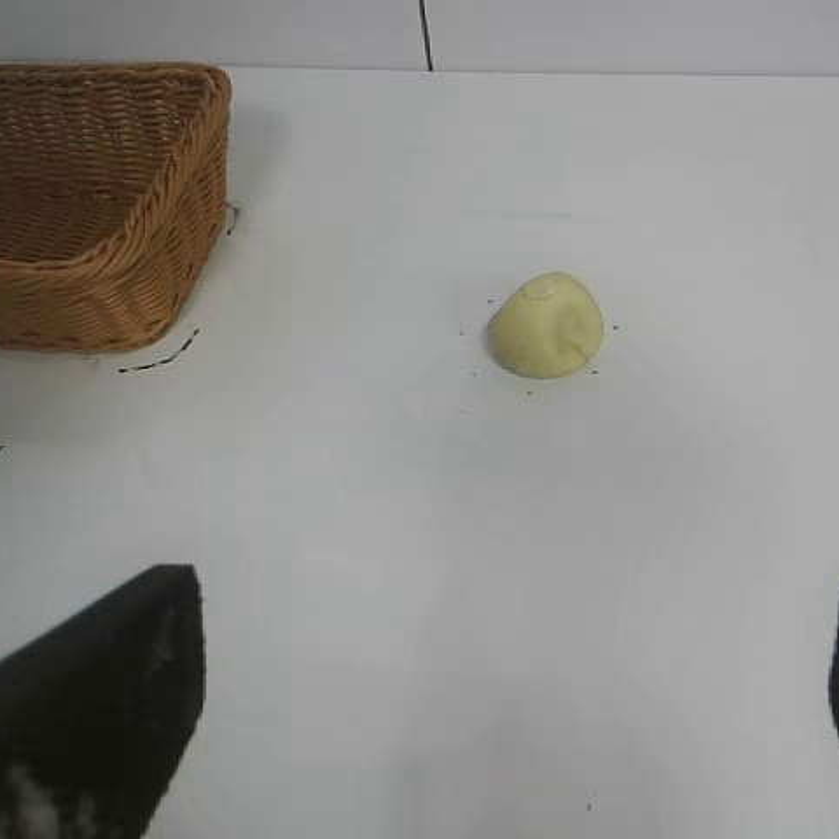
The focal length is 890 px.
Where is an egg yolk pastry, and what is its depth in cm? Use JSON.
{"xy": [547, 325], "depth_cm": 47.0}
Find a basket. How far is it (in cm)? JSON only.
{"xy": [79, 208], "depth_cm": 59.4}
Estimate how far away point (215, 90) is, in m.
0.530
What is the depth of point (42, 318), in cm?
47.3
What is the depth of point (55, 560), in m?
0.418
